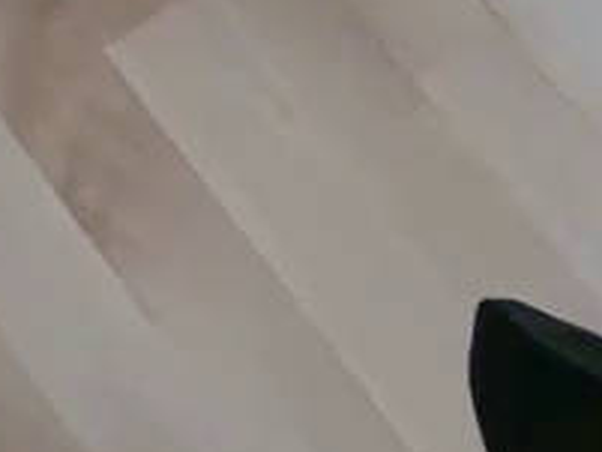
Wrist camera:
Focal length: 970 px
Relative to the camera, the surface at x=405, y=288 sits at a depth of 37 cm.
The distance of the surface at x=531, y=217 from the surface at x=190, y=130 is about 13 cm.
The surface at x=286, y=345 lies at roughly 36 cm from the camera.
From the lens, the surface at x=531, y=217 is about 39 cm away.
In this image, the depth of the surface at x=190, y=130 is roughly 37 cm.
